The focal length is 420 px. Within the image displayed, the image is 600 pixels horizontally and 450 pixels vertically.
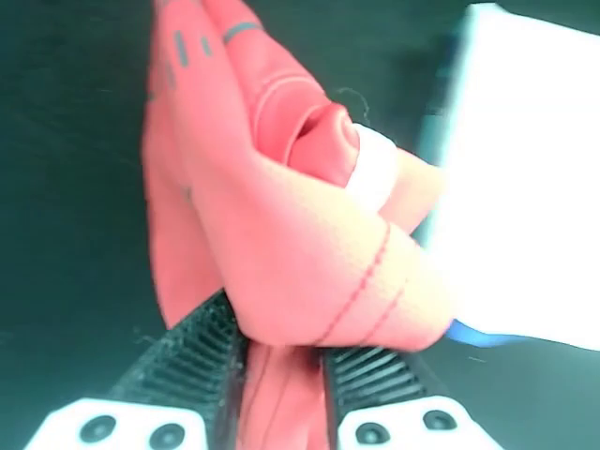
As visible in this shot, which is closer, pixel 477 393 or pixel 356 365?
pixel 356 365

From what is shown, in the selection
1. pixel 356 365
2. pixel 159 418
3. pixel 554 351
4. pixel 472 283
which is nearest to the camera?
pixel 159 418

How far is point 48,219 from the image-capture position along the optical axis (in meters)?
0.238

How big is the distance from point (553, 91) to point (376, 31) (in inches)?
3.81

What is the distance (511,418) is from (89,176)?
308 mm

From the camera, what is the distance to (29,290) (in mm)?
245

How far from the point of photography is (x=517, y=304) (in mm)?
197

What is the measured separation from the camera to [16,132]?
0.228 metres

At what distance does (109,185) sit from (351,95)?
5.69 inches

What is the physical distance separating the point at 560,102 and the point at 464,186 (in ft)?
0.182

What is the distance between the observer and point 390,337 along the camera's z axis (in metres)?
0.096

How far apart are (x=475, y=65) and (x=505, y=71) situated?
0.046ft

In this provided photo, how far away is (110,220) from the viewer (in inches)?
9.48

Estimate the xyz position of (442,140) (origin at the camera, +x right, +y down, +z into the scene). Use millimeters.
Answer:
(62, -41, 203)

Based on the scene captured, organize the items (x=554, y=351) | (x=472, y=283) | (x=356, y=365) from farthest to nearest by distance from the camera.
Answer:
(x=554, y=351) > (x=472, y=283) > (x=356, y=365)

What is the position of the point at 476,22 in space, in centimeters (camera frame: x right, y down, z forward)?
(7.3, -9.2, 19.1)

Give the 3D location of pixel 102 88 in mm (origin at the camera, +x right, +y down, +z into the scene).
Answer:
(-113, -73, 227)

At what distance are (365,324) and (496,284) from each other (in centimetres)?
12.5

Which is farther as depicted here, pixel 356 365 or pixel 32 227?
pixel 32 227

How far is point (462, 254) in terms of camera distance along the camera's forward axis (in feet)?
0.636

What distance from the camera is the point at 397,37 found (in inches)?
9.21

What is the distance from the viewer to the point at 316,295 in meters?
0.093

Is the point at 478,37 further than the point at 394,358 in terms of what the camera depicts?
Yes
